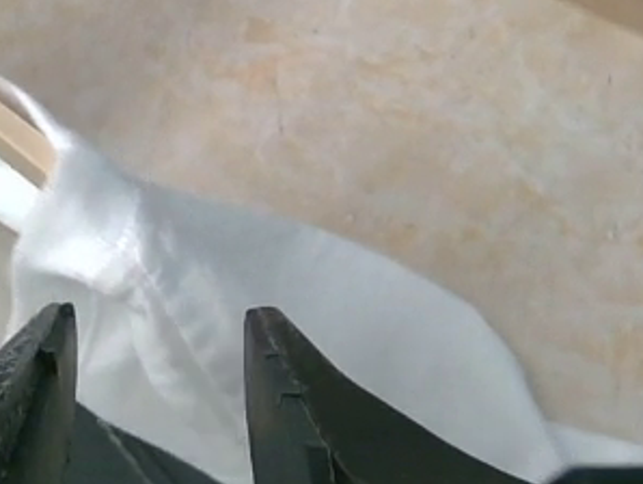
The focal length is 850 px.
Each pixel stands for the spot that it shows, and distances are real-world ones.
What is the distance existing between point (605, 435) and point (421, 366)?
11.5 centimetres

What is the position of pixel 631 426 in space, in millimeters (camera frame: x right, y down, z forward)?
(180, 108, 542)

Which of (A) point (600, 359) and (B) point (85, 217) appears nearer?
(B) point (85, 217)

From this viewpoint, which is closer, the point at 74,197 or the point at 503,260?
the point at 74,197

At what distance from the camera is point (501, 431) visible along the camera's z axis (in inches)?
21.90

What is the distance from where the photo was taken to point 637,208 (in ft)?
1.944

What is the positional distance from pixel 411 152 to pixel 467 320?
0.448ft

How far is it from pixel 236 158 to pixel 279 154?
0.036 m

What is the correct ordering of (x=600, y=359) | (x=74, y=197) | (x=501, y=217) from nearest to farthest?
1. (x=74, y=197)
2. (x=600, y=359)
3. (x=501, y=217)

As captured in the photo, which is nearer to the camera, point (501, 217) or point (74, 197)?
point (74, 197)

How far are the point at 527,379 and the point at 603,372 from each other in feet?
0.145

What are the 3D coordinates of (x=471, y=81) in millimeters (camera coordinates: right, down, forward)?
(111, -123, 660)

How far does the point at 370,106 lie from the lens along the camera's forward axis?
67.2 centimetres

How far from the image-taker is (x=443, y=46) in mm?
677

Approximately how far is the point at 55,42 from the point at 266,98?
24.0 centimetres

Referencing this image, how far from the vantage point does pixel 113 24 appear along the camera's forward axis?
774 millimetres

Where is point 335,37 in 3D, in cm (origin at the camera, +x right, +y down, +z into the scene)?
(1.0, -17.0, 70.5)

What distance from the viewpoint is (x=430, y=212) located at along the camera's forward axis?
0.625m

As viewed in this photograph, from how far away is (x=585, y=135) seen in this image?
0.621 meters

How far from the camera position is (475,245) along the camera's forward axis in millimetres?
608

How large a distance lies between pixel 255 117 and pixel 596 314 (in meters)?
0.296

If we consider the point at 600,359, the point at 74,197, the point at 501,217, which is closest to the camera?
the point at 74,197

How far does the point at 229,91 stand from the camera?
0.710 metres
